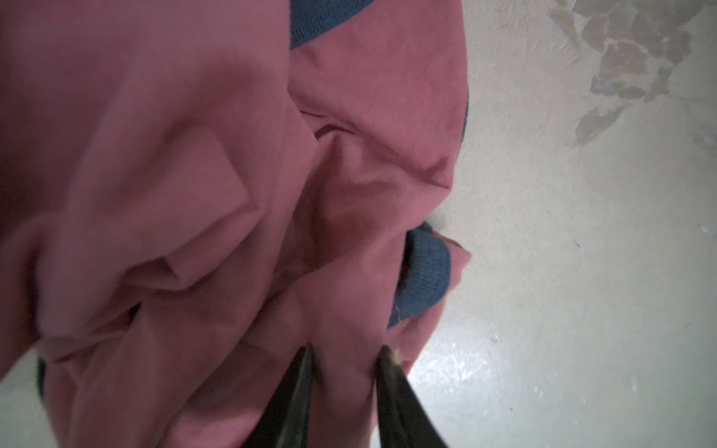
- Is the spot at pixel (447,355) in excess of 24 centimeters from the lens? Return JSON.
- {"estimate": false}
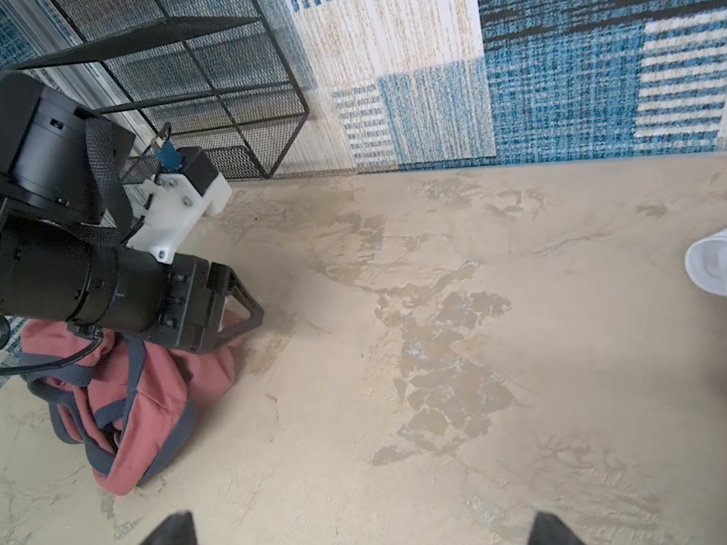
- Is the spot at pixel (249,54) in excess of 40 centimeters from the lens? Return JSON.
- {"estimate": true}
